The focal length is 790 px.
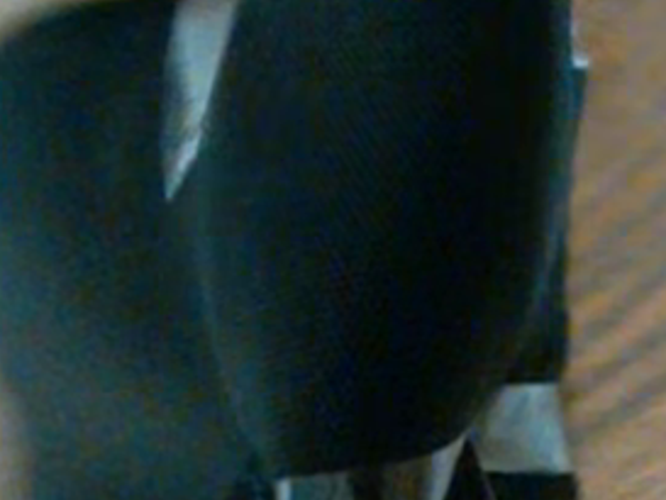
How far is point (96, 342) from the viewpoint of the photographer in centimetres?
17.1

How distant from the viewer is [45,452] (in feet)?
0.61

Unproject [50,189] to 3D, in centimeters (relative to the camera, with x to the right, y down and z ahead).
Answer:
(-6.3, -1.4, 17.4)

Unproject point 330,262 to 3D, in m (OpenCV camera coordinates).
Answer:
(0.000, 0.001, 0.072)

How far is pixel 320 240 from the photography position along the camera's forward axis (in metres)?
0.07

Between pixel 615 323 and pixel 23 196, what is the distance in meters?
0.13

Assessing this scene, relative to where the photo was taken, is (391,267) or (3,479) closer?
(391,267)

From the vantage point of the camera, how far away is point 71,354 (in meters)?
0.18

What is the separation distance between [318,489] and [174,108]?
0.11 metres

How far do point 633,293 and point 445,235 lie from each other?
0.07 m

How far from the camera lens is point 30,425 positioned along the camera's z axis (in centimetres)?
18.9

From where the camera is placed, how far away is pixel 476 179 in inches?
2.86

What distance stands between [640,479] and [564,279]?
0.03 meters

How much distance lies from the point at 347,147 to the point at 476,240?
0.01 meters

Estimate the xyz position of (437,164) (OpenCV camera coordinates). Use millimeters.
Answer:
(9, -8, 72)

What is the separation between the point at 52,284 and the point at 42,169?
0.085 feet

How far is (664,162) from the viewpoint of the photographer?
0.13 meters

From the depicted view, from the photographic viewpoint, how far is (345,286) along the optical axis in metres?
0.07

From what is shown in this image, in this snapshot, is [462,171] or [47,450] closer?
[462,171]

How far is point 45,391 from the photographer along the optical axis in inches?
7.22
